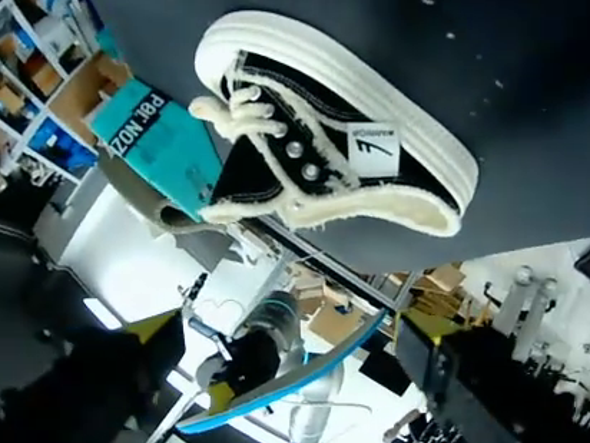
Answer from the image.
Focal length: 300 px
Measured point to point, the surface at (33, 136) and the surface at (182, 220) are 1.9m apart.
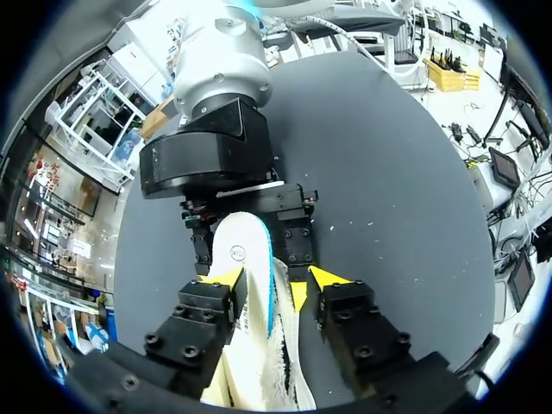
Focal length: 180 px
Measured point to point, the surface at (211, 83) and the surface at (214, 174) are 0.1m apart.
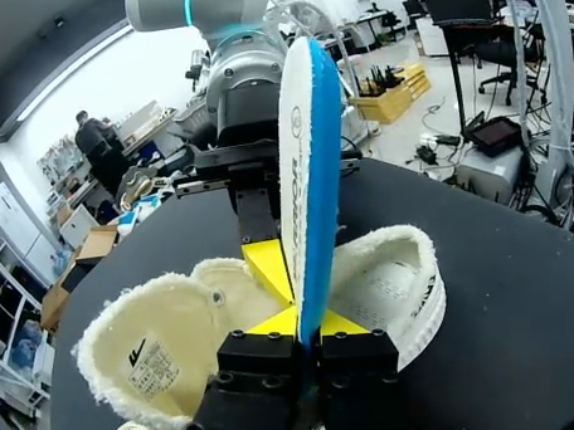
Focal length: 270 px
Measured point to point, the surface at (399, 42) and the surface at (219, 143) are 6.2m apart.
